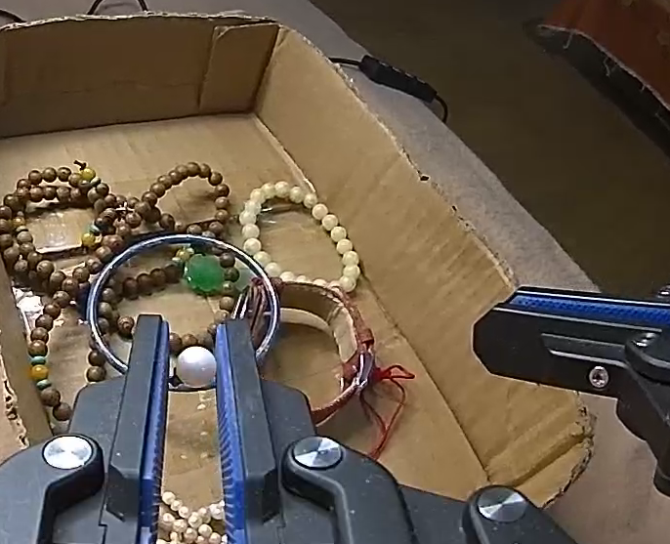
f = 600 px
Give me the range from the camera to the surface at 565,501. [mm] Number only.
257
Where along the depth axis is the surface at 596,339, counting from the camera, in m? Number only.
0.135
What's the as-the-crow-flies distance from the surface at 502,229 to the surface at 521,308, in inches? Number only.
8.6
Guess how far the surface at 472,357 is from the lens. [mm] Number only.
248
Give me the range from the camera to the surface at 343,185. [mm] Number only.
292
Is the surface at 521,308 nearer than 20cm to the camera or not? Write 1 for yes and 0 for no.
1
